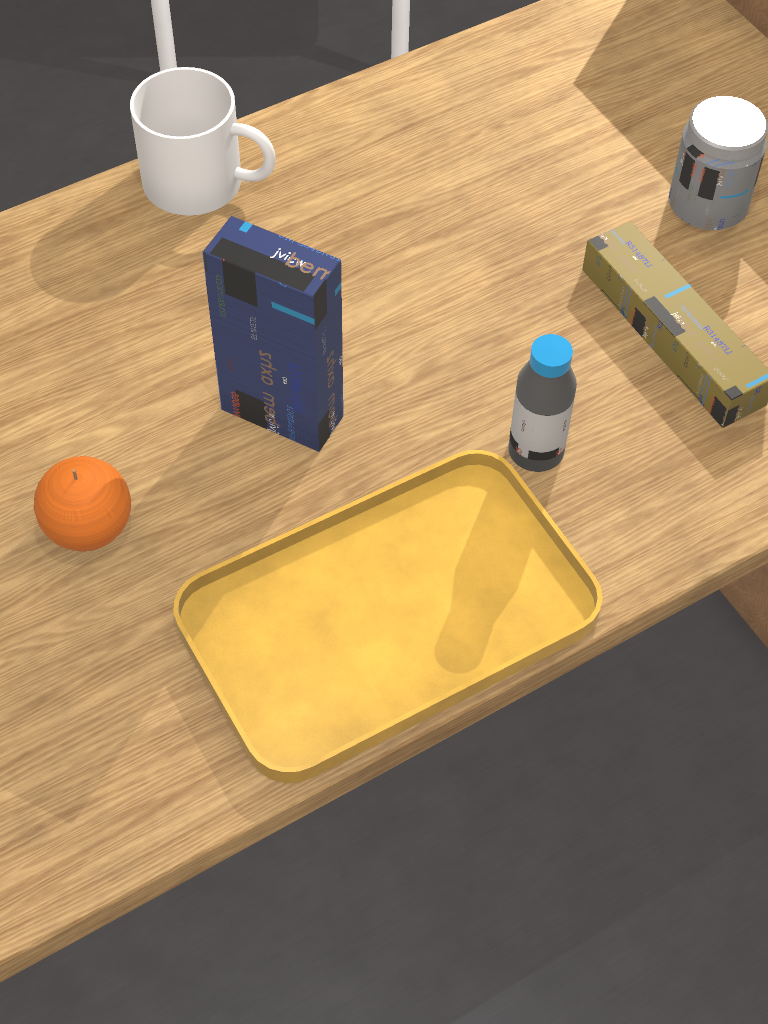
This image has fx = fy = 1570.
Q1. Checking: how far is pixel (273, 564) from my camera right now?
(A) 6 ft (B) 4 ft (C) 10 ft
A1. (B) 4 ft

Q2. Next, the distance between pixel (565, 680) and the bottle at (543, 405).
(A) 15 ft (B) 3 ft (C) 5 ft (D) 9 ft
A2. (B) 3 ft

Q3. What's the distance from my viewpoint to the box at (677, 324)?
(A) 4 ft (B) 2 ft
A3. (A) 4 ft

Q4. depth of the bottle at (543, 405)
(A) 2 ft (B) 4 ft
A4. (B) 4 ft

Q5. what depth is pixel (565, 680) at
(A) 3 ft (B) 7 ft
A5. (B) 7 ft

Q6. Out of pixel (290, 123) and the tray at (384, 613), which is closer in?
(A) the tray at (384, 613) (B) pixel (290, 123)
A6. (A) the tray at (384, 613)

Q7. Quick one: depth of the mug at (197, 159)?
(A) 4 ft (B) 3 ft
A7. (A) 4 ft

